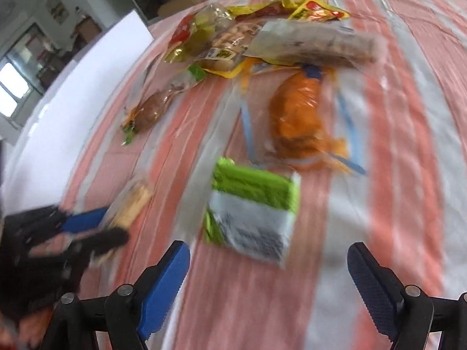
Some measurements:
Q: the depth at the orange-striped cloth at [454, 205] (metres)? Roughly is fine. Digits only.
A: 0.11
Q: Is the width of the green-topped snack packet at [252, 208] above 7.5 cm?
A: Nope
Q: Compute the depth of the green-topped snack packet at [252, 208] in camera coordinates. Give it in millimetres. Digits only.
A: 123
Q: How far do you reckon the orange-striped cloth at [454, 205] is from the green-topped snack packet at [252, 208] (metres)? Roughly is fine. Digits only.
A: 0.13
